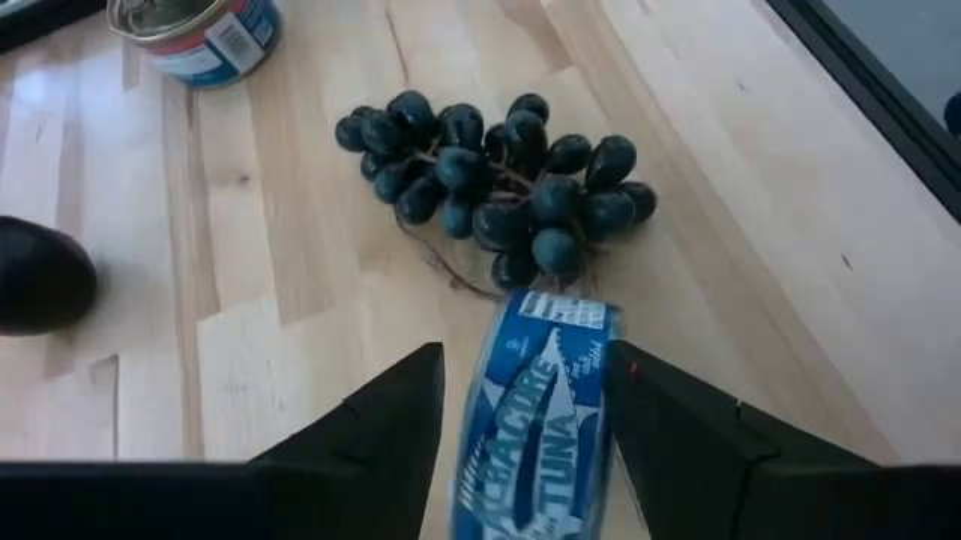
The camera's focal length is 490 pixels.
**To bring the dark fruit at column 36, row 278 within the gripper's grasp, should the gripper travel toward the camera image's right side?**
No

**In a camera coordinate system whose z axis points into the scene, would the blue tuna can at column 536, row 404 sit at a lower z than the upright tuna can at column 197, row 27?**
Yes

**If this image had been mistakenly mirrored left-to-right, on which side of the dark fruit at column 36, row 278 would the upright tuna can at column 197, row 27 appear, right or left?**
Left

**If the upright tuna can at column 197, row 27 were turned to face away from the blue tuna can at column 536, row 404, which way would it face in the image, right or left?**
Left

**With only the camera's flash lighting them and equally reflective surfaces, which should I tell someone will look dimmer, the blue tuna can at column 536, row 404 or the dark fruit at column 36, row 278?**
The dark fruit

